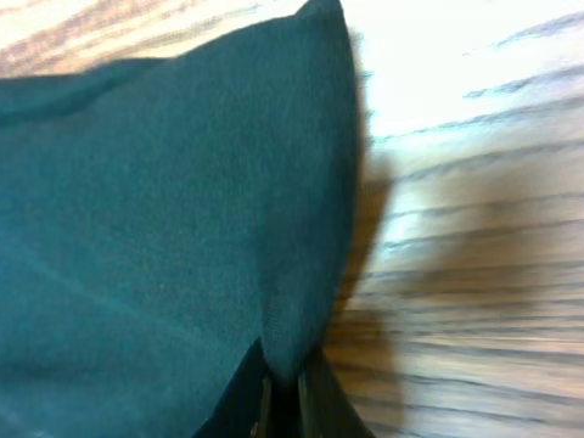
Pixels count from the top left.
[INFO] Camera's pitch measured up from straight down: 18 deg
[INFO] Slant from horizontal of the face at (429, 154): 0 deg
